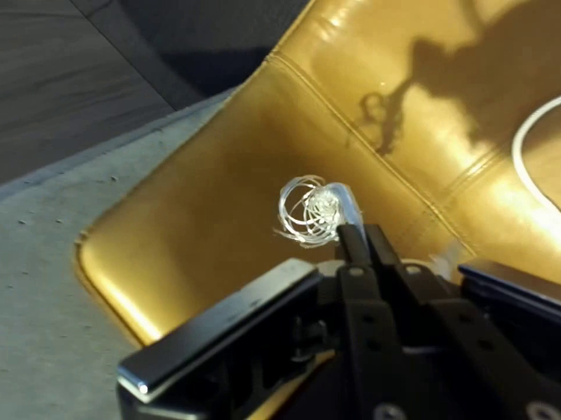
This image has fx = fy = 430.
The range from the camera to the tan leather chair located at (218, 227) is 12 in.
The tan leather chair located at (218, 227) and pixel (475, 106) are 10 in apart.
The camera sees pixel (136, 385) at a depth of 3 in.
Pixel (214, 138) sits 14 in from the camera.
Looking at pixel (513, 361) and pixel (164, 67), what sits nearer the lens is pixel (513, 361).
The distance from the camera to pixel (326, 168) is 15 in.
The photo places pixel (475, 106) at a depth of 14 in.
